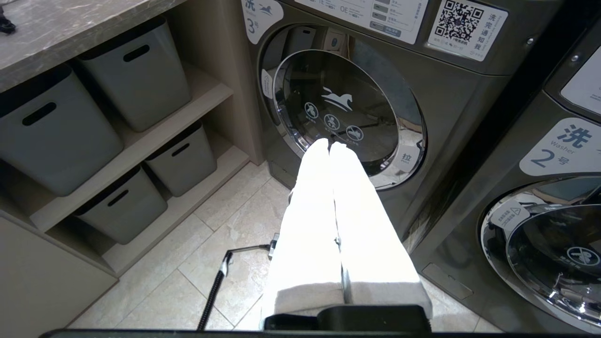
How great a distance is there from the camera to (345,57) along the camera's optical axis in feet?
2.287

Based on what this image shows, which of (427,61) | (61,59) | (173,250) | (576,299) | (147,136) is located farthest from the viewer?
(173,250)

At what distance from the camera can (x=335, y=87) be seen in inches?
31.31

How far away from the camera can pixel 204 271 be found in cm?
121.2

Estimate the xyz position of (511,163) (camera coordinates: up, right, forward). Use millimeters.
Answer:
(15, 425, 616)

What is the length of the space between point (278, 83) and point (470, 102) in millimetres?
529

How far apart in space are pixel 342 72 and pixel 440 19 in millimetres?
267

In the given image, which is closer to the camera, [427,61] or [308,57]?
[427,61]

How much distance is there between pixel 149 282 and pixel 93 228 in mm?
315

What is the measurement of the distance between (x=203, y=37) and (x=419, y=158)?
0.786 meters

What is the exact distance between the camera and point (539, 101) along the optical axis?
0.523 metres

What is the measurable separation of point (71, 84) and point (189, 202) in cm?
70.2

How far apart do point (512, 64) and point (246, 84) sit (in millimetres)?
787

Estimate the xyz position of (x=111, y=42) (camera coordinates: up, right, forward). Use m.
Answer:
(0.327, -0.484, 0.783)

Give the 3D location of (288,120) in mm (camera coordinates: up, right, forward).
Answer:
(167, -42, 1026)

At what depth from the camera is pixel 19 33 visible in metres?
0.673

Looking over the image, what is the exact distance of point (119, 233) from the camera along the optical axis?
3.711ft

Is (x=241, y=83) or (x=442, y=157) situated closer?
(x=442, y=157)

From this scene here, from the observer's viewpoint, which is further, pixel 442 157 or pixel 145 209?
pixel 145 209

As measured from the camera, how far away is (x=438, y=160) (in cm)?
75.9

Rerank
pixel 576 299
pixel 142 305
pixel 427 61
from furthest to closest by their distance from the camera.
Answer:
pixel 142 305
pixel 576 299
pixel 427 61

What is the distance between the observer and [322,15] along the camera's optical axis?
64.3 cm

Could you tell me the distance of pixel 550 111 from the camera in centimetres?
51.0
